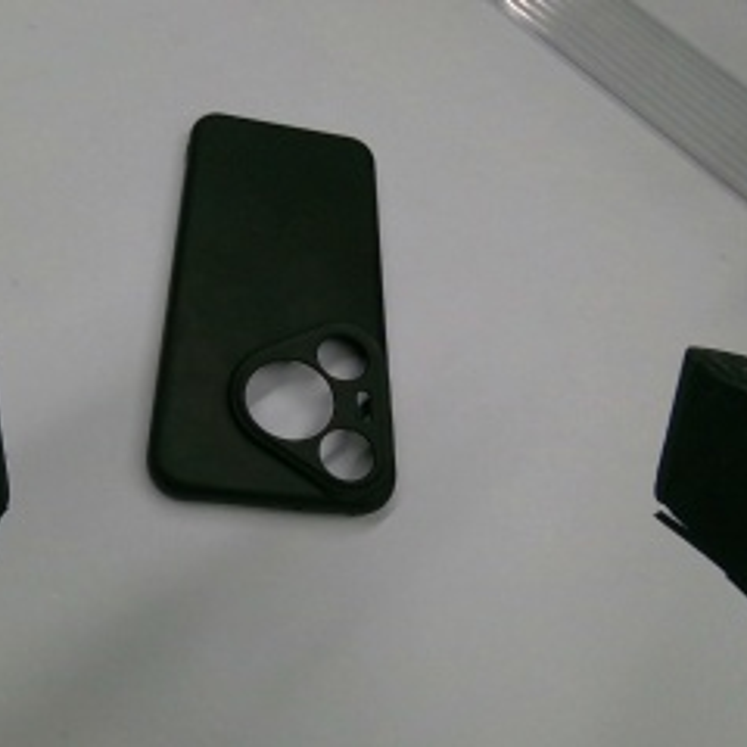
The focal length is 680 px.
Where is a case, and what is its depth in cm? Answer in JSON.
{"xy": [278, 294], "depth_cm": 23.8}
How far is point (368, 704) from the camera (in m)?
0.19
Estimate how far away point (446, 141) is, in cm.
31.6
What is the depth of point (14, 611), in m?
0.18
